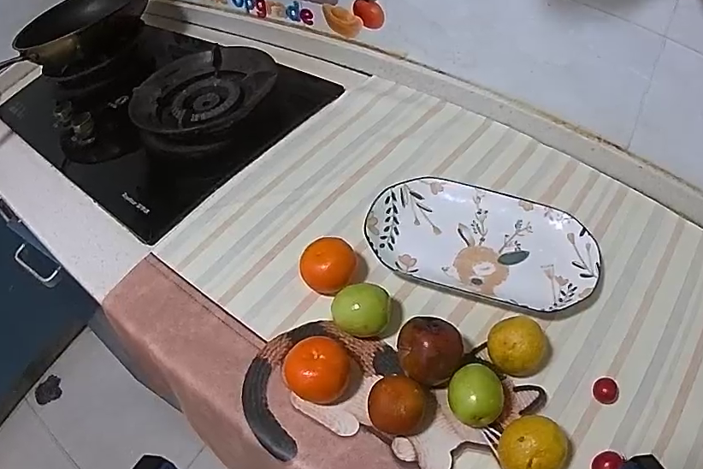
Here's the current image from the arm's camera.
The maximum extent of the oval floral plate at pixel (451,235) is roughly 28 cm.
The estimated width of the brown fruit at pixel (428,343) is 6 cm.
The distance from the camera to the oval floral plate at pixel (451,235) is 63 cm.
